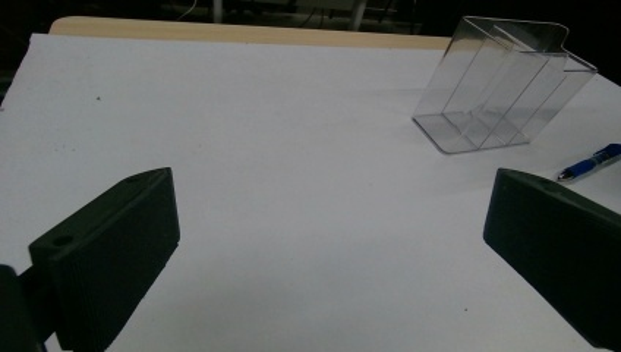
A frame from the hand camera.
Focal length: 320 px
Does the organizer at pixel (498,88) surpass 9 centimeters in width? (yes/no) Yes
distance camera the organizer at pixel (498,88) About 26.1 centimeters.
